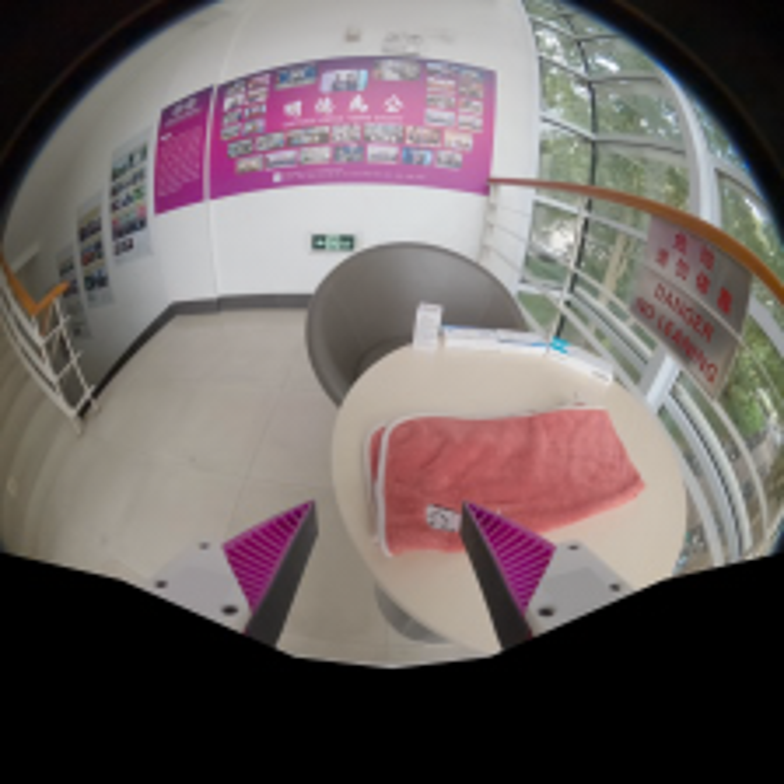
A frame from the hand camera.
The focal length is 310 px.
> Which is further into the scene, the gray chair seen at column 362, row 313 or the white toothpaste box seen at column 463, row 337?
the gray chair
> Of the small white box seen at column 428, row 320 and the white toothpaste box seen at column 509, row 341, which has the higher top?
the small white box
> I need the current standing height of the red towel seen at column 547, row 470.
3.5 centimetres
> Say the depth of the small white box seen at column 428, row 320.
52.2 centimetres
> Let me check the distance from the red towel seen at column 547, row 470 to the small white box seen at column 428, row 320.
32.0 centimetres
